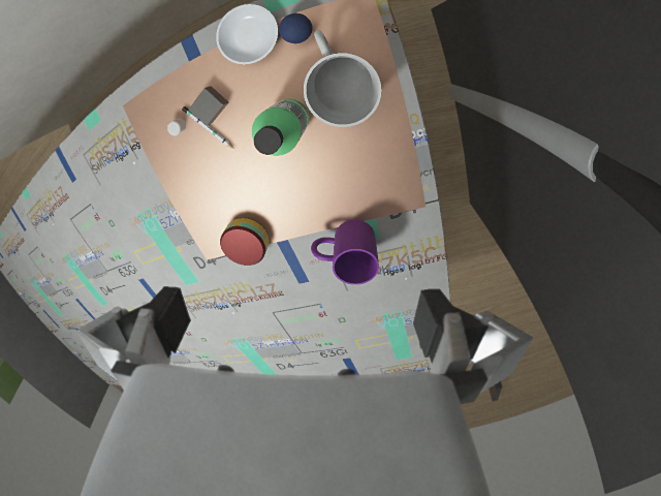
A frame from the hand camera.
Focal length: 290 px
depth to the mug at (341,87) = 36.0 cm.
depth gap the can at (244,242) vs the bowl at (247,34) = 17.0 cm.
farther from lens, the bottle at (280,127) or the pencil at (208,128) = The pencil.
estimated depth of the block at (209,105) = 36.1 cm.
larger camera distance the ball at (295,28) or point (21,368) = Point (21,368).
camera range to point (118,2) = 44.4 cm.
